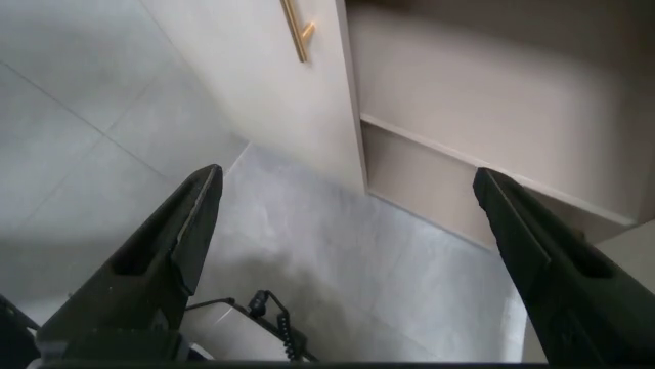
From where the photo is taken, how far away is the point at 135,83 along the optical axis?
709 mm

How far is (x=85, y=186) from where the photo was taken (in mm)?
730

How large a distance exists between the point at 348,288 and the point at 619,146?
24.73 inches

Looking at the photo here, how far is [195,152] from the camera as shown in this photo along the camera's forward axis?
934 millimetres

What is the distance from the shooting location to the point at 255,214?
1002 mm

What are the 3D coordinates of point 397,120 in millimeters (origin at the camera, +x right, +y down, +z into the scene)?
(115, -102, 539)

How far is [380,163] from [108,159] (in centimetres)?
62.6

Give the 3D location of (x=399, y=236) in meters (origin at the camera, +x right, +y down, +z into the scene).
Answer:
(0.190, 0.135, 0.869)

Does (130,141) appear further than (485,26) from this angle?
Yes

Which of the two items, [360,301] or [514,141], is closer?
[514,141]

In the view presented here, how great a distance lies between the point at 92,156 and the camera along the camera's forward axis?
711 mm

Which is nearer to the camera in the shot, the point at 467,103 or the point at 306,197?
the point at 467,103

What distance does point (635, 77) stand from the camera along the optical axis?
1.565ft

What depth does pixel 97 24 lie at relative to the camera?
59.9 centimetres

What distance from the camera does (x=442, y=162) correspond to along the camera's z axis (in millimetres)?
795

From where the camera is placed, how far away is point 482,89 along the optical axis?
0.522 meters

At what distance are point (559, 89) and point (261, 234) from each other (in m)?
0.781

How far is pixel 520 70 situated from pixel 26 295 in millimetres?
1059

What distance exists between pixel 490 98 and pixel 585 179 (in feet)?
0.566

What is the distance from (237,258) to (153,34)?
618 mm

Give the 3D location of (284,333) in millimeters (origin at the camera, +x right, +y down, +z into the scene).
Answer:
(-81, 288, 643)
